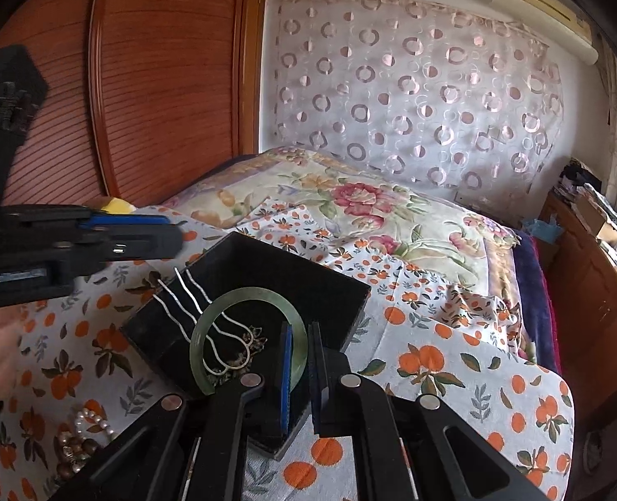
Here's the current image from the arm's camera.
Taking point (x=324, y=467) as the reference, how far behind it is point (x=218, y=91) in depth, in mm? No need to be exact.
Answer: Estimated 824 mm.
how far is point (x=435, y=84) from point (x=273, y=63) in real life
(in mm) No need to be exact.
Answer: They're about 1283 mm apart.
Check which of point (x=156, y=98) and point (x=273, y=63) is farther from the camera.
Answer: Point (x=273, y=63) lies farther out.
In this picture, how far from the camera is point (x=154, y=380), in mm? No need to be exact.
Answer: About 152 mm.
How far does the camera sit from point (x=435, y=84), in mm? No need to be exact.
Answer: Estimated at 1329 mm.
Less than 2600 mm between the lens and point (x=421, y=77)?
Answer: Yes.
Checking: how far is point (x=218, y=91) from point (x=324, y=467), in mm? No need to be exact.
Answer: It comes to 1266 mm.
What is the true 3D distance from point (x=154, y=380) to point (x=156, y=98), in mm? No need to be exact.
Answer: It comes to 954 mm.
